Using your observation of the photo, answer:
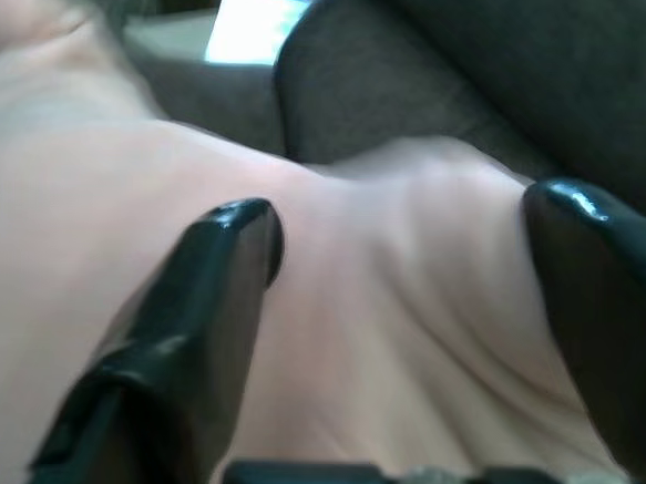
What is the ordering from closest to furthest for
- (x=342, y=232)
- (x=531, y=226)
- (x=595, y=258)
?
1. (x=595, y=258)
2. (x=531, y=226)
3. (x=342, y=232)

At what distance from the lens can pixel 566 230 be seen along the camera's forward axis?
7.9 centimetres

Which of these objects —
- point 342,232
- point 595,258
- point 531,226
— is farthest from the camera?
point 342,232

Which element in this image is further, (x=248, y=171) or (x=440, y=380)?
(x=248, y=171)

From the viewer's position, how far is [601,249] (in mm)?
70

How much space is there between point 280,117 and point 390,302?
1.840 ft

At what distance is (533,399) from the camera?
9.2cm

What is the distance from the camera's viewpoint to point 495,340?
9.1 cm

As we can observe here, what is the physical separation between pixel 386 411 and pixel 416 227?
41 mm

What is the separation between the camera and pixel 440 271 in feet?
0.318

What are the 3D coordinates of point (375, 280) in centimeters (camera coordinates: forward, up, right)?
(10.6, -0.9, 1.2)

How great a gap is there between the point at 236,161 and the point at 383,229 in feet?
0.179

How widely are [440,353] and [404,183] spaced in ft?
0.144

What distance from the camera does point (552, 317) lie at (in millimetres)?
87

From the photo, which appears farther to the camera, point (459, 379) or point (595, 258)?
point (459, 379)

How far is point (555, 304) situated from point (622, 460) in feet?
0.091

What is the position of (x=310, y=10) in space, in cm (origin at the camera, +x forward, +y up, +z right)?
(63.6, 33.5, -1.8)

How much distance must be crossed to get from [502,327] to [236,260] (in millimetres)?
55

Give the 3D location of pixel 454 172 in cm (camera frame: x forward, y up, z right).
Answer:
(11.0, 1.7, 3.3)

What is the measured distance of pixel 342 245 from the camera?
0.370 feet

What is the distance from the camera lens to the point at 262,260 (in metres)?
0.090

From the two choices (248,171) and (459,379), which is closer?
(459,379)

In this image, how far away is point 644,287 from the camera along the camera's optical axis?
61mm
